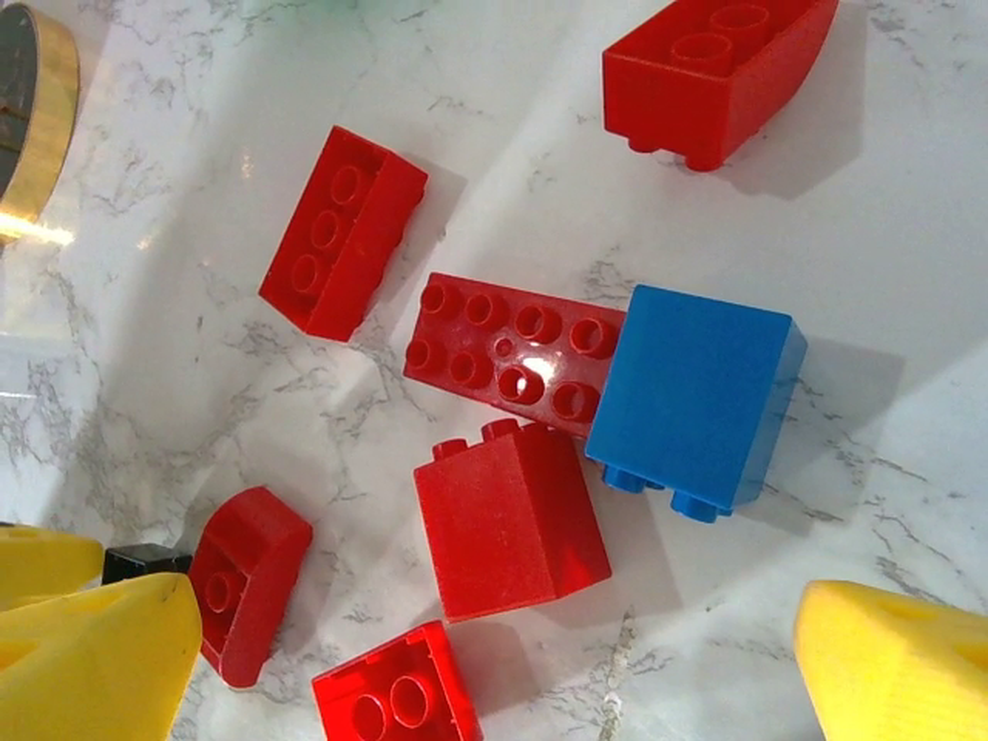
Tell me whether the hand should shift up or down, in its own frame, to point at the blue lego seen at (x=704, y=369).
Up
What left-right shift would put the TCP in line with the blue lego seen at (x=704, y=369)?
4.0 cm right
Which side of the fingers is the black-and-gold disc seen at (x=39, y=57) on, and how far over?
27.5 cm left
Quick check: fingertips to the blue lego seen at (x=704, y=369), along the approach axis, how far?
About 3.9 cm
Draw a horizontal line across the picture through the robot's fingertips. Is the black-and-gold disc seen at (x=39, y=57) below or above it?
Above
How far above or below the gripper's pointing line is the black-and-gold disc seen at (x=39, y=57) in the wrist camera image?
9.4 cm up
